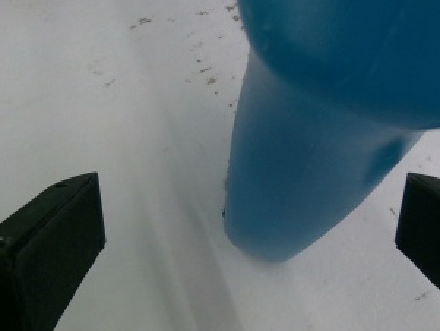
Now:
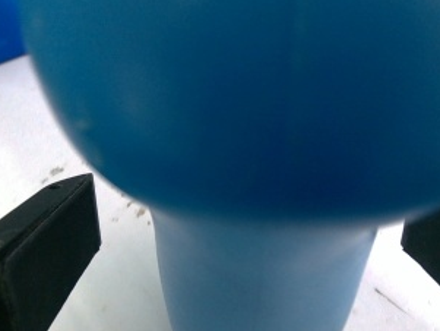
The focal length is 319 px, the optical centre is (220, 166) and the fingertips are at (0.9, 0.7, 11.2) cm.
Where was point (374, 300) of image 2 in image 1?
[386, 216]
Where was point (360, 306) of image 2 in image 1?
[371, 215]
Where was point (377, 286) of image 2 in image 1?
[393, 206]
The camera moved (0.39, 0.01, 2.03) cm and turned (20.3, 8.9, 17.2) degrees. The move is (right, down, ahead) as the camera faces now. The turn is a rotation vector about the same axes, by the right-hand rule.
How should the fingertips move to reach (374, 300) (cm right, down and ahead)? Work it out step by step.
In image 1: (386, 216)
Lens distortion: small, but the parallax is too slight for a reliable depth
Depth ≈ 15.0 cm
Right of the camera = (x - centre x) × depth / focal length = (374 - 220) × 15.0 / 319 = 7.2 cm
Down from the camera = (y - centre y) × depth / focal length = (300 - 166) × 15.0 / 319 = 6.3 cm
Offset = (right, down, depth) - fingertips = (7.2, 6.3, 15.0) - (0.9, 0.7, 11.2) = (6.3, 5.6, 3.8) cm
Would the fingertips close on that exact spot? no
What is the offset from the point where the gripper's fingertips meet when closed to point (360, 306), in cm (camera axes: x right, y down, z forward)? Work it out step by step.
In image 1: (371, 215)
Lens distortion: small, but the parallax is too slight for a reliable depth
Depth ≈ 14.9 cm
Right of the camera = (x - centre x) × depth / focal length = (360 - 220) × 14.9 / 319 = 6.5 cm
Down from the camera = (y - centre y) × depth / focal length = (306 - 166) × 14.9 / 319 = 6.5 cm
Offset = (right, down, depth) - fingertips = (6.5, 6.5, 14.9) - (0.9, 0.7, 11.2) = (5.6, 5.8, 3.7) cm
Would the fingertips close on that exact spot? no
